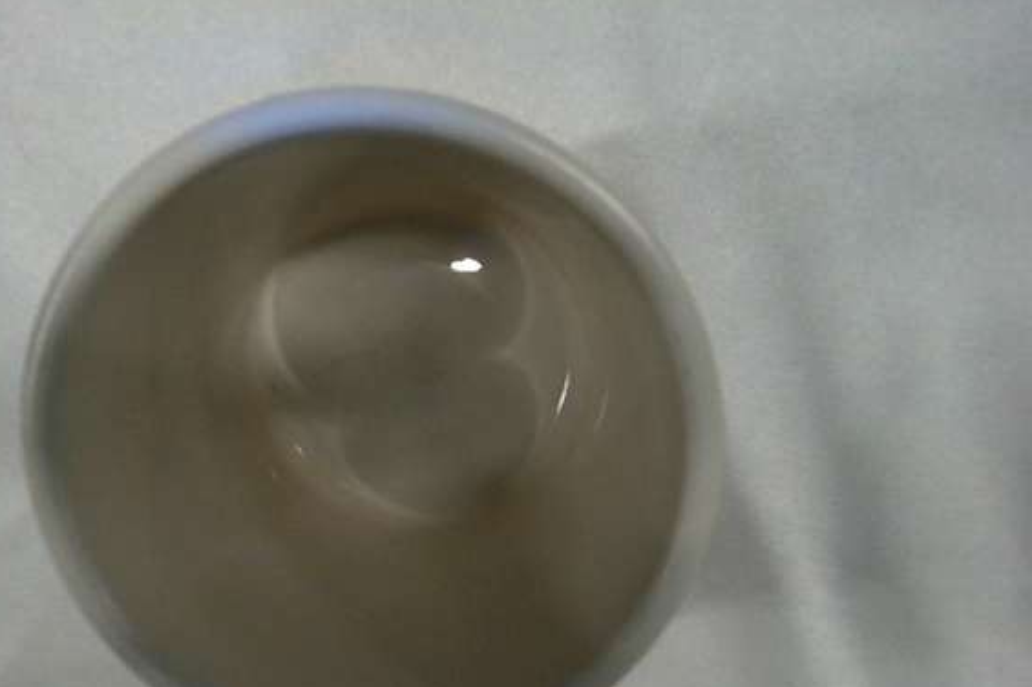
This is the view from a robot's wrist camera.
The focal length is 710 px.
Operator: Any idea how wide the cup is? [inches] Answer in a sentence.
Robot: The true width of the cup is 6.4 in.
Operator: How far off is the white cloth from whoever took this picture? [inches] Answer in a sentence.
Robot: The camera is separated from the white cloth by 7.1 in.
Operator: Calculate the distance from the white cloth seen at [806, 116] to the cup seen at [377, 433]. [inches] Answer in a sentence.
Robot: A string stretched from the white cloth seen at [806, 116] to the cup seen at [377, 433] would measure 5.4 in.
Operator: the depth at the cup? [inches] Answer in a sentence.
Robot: The cup lies at roughly 6.9 in from the camera.
